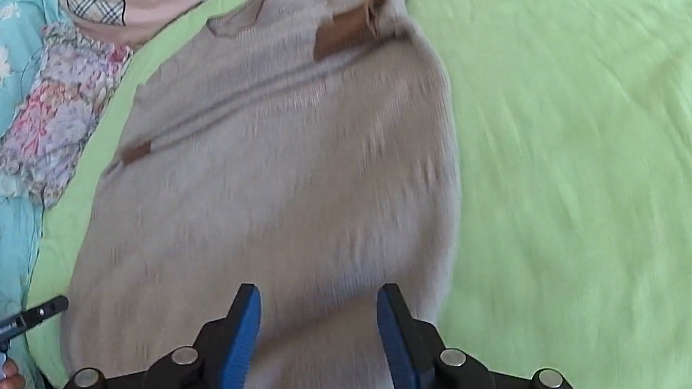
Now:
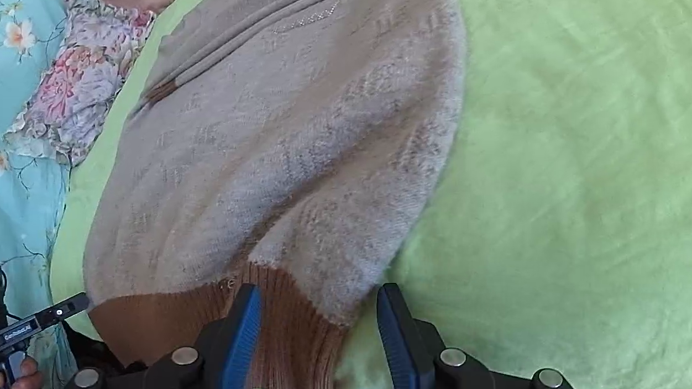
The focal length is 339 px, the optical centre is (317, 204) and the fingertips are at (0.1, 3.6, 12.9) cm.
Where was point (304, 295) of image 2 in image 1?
out of view
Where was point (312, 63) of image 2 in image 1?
[295, 168]
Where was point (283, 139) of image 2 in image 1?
[269, 266]
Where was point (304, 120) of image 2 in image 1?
[290, 250]
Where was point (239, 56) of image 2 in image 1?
[218, 135]
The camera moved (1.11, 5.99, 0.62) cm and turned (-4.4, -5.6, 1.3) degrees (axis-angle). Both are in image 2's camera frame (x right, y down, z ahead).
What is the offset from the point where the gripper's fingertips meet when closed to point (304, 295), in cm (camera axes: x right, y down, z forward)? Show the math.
Same point in image 1: out of view, so can't triangulate
Depth ≈ 13.3 cm
Right of the camera = (x − centre x) × depth / focal length = (304 − 317) × 13.3 / 339 = -0.5 cm
Down from the camera = (y − centre y) × depth / focal length = (295 − 204) × 13.3 / 339 = 3.6 cm
From the fingertips = (right, down, depth) − fingertips = (-0.5, 3.6, 13.3) − (0.1, 3.6, 12.9) = (-0.6, 0.0, 0.4) cm
Would closing now pinch that exact spot? yes
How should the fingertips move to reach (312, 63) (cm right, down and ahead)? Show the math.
Same point in image 1: (295, 168)
Lens distortion: too large to triangulate
Depth ≈ 24.0 cm
Right of the camera ≈ -0.4 cm
Down from the camera ≈ -10.6 cm
From the fingertips = (right, down, depth) − fingertips = (-0.4, -10.6, 24.0) − (0.1, 3.6, 12.9) = (-0.5, -14.2, 11.1) cm
Would closing now pinch that exact spot? no
